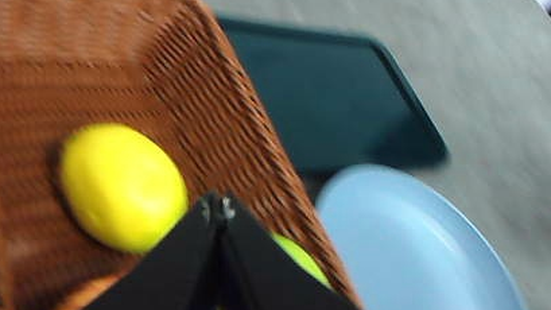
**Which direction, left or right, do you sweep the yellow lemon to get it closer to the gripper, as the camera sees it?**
Right

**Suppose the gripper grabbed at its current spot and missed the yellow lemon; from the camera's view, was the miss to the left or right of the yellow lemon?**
Right

